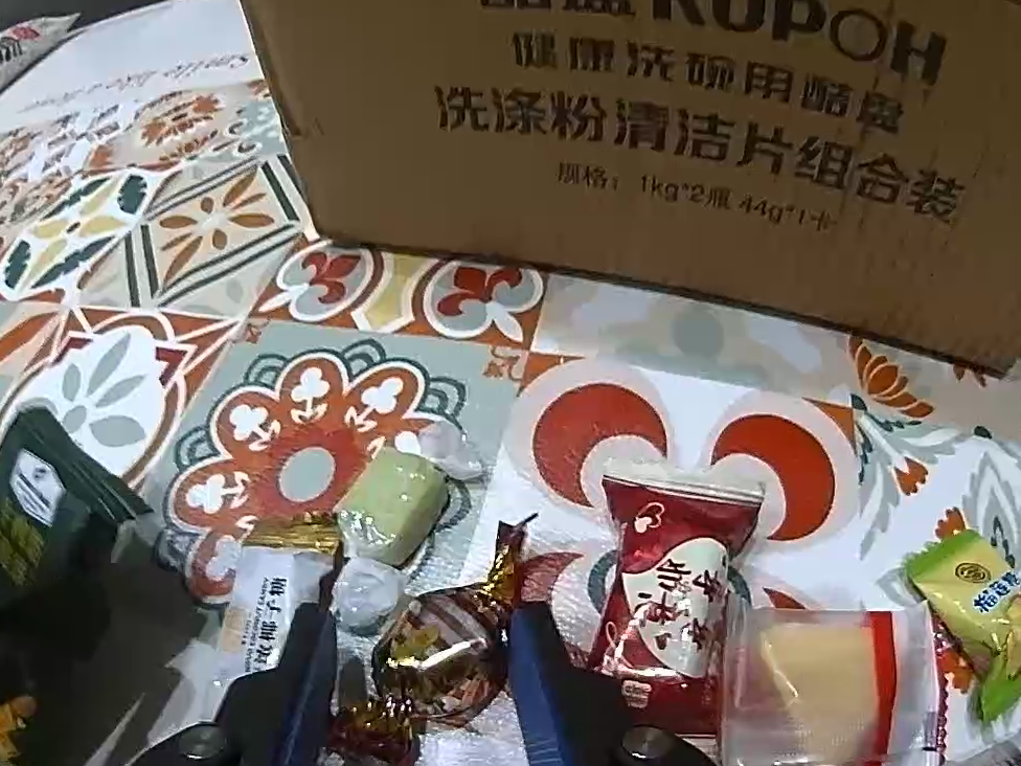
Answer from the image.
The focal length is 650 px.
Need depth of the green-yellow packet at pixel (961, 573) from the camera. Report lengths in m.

0.107

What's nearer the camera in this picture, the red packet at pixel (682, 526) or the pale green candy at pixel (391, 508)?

red packet

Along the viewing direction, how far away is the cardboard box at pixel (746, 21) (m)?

0.098

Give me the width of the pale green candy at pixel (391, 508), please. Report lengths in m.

0.020

